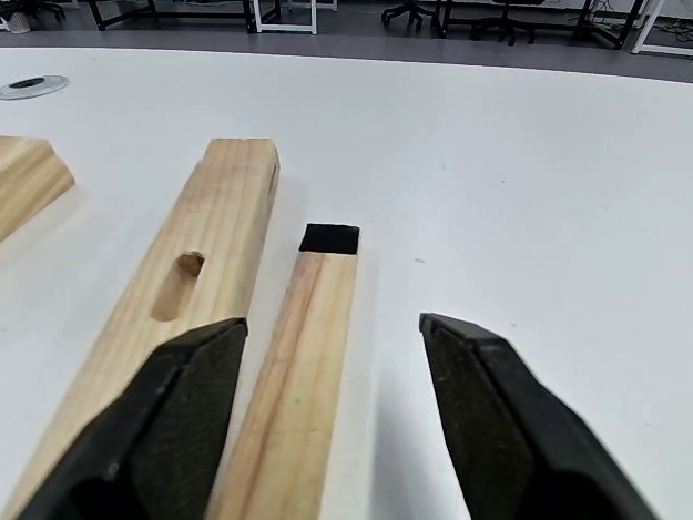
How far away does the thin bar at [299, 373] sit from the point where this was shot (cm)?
That's 10.1 centimetres.

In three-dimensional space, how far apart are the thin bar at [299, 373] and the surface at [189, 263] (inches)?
The distance is about 2.7 inches.

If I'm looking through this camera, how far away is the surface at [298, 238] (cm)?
It's about 16.2 centimetres away.

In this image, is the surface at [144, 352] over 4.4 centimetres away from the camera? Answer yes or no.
yes

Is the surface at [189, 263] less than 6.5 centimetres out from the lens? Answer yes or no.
no

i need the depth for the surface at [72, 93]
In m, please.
Somewhere near 0.293 metres.

